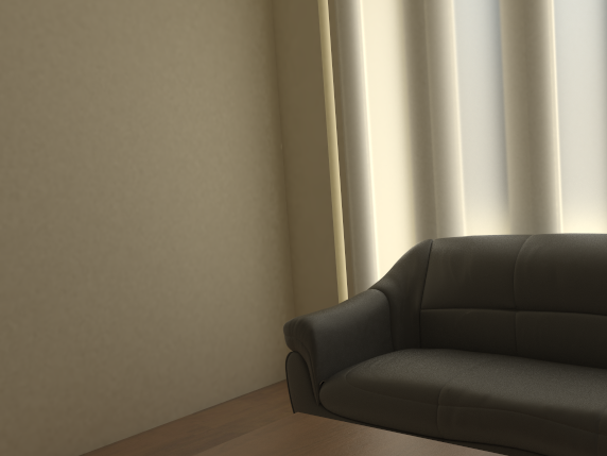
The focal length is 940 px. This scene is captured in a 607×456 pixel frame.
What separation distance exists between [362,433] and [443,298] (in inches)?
51.6

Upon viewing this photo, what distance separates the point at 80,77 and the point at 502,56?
1.95 meters

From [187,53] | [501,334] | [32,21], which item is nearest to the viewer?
[501,334]

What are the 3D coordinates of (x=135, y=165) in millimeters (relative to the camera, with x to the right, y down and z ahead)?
(-811, -304, 4654)

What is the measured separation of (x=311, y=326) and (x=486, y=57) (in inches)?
59.6

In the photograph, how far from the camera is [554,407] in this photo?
10.5 ft

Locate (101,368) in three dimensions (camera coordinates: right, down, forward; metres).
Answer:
(-0.95, 0.66, 4.55)

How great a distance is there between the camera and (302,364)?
13.1 feet

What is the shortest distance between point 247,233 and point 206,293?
426mm

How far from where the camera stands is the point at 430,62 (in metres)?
4.58

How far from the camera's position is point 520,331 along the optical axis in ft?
12.8

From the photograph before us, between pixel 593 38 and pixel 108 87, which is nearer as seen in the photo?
pixel 593 38

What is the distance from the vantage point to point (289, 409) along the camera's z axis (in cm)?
488

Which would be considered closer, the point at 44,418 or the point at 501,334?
the point at 501,334

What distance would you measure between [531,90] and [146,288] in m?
2.09

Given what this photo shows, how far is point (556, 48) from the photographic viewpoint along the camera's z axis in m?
4.10

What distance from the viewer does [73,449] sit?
14.6 ft

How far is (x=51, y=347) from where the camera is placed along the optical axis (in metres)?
4.36

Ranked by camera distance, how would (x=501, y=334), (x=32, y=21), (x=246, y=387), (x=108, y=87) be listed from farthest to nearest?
(x=246, y=387) → (x=108, y=87) → (x=32, y=21) → (x=501, y=334)

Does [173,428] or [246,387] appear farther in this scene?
[246,387]

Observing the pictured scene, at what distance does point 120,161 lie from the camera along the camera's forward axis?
15.1ft

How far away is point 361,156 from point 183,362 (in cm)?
141

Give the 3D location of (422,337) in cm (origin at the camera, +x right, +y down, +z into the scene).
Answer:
(55, 50, 428)
